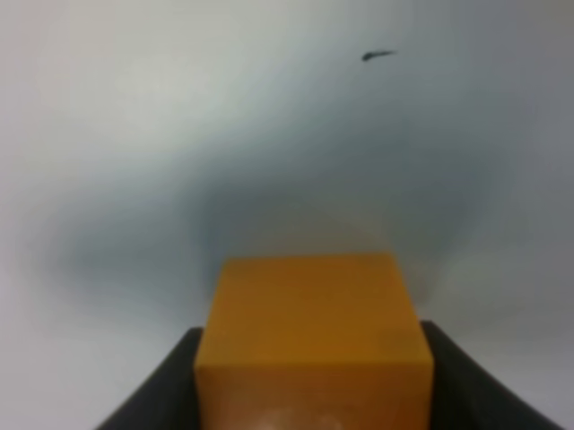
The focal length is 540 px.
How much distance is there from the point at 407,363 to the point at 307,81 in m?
0.059

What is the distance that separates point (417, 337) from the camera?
0.354ft

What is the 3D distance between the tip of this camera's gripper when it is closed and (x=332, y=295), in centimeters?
1.4

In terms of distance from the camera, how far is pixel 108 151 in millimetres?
118

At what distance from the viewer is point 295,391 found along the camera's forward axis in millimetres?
106

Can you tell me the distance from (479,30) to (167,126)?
0.065 metres

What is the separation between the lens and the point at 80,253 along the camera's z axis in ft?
0.417

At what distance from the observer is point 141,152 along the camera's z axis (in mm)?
118

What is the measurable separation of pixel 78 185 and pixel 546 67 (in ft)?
0.331

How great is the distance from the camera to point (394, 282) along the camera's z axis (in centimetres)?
12.3

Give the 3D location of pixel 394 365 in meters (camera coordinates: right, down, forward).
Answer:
(0.020, 0.028, 0.103)

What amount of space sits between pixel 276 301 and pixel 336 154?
3.4 centimetres

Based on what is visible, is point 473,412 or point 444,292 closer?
point 473,412

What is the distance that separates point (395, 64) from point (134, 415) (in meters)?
0.082

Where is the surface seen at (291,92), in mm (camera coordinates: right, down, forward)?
(1, -25, 113)

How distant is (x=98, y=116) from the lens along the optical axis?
11.5 centimetres

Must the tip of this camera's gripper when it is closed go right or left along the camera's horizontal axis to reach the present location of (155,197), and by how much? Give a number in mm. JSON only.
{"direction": "left", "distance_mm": 32}

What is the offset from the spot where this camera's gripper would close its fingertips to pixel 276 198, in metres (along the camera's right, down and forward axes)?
(-0.005, -0.034, 0.002)

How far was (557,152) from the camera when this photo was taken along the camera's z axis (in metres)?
0.118

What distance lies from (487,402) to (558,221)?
1.91 inches

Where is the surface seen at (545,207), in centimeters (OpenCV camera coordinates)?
(5.7, -0.2, 12.2)

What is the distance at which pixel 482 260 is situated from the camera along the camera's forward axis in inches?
4.95
